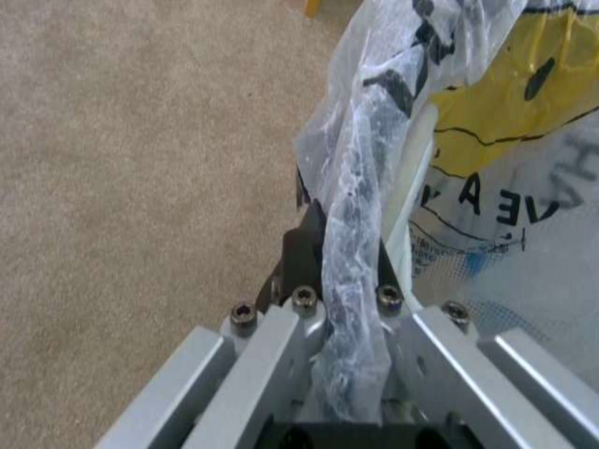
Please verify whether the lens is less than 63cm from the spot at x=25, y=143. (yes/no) Yes
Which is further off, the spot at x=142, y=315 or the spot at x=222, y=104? The spot at x=222, y=104
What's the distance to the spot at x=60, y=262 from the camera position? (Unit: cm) 36.7cm
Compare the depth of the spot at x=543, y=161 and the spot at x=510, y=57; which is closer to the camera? The spot at x=510, y=57
